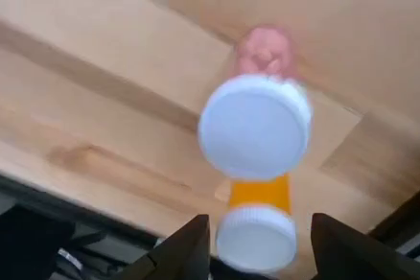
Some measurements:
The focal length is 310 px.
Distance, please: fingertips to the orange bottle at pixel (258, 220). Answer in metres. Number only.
0.020
